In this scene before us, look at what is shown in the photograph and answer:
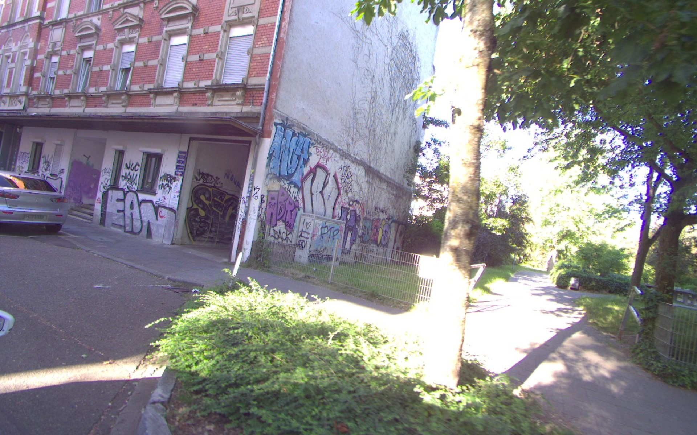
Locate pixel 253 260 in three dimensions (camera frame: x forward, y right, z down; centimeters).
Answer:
(966, -260, 87)

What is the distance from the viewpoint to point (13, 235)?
9310 millimetres

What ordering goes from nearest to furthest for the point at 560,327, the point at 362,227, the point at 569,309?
1. the point at 560,327
2. the point at 569,309
3. the point at 362,227

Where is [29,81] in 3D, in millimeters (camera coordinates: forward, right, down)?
(16968, -15175, -6671)

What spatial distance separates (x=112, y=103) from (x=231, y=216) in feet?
20.3

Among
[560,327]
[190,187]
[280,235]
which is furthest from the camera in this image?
[190,187]

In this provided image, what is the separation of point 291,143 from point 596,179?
43.1 ft

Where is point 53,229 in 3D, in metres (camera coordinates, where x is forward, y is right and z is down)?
(9.96, -8.25, 0.05)

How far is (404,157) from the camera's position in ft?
60.4

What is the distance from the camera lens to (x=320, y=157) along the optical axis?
11.7 metres

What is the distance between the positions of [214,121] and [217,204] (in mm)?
4043

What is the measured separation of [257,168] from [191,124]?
2089 millimetres

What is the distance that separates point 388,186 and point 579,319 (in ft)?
30.3

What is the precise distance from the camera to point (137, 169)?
12.3 m

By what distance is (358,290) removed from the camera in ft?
27.7

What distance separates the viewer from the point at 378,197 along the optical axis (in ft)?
53.0

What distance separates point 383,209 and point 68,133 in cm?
1374

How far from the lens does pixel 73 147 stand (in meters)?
14.7

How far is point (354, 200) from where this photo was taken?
14.3 metres

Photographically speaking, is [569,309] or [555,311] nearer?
[555,311]

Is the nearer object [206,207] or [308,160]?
[308,160]

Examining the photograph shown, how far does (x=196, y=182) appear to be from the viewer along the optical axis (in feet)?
38.1

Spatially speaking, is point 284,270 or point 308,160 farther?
point 308,160
